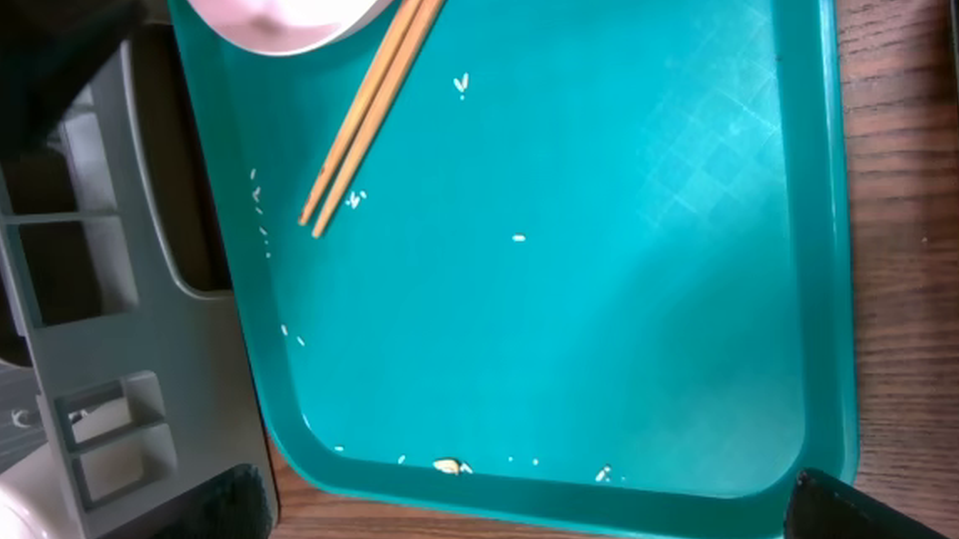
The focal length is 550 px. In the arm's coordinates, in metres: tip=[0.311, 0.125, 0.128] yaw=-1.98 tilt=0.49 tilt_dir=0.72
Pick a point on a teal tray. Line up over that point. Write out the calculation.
Teal tray: at (626, 342)
Going straight down, the gripper lands at: (673, 318)
Offset right in the picture ≈ -0.019 m
Offset up in the picture ≈ -0.012 m
Picture right, in the arm's axes = (cos(yaw), sin(yaw)) = (cos(-1.98), sin(-1.98)) = (-0.398, -0.917)
Picture up, in the arm's axes = (-sin(yaw), cos(yaw)) = (0.917, -0.398)
Move = offset right × picture right + offset up × picture up = -0.019 × (-0.398, -0.917) + (-0.012) × (0.917, -0.398) = (-0.003, 0.022) m
Goal = tip + move = (0.311, 0.125) + (-0.003, 0.022) = (0.308, 0.147) m
Length of the move = √((-0.003)² + 0.022²) = 0.022 m
Lined up to begin with (within 0.02 m)? 0.022 ≥ 0.02, so no
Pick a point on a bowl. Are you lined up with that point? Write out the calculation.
Bowl: at (273, 25)
Going straight down, the gripper lands at: (673, 318)
Offset right in the picture ≈ -0.193 m
Offset up in the picture ≈ 0.124 m
Picture right, in the arm's axes = (cos(yaw), sin(yaw)) = (cos(-1.98), sin(-1.98)) = (-0.398, -0.917)
Picture up, in the arm's axes = (-sin(yaw), cos(yaw)) = (0.917, -0.398)
Move = offset right × picture right + offset up × picture up = -0.193 × (-0.398, -0.917) + 0.124 × (0.917, -0.398) = (0.191, 0.128) m
Goal = tip + move = (0.311, 0.125) + (0.191, 0.128) = (0.502, 0.253) m
Length of the move = √(0.191² + 0.128²) = 0.230 m
Lined up (within 0.02 m)? 0.230 ≥ 0.02, so no
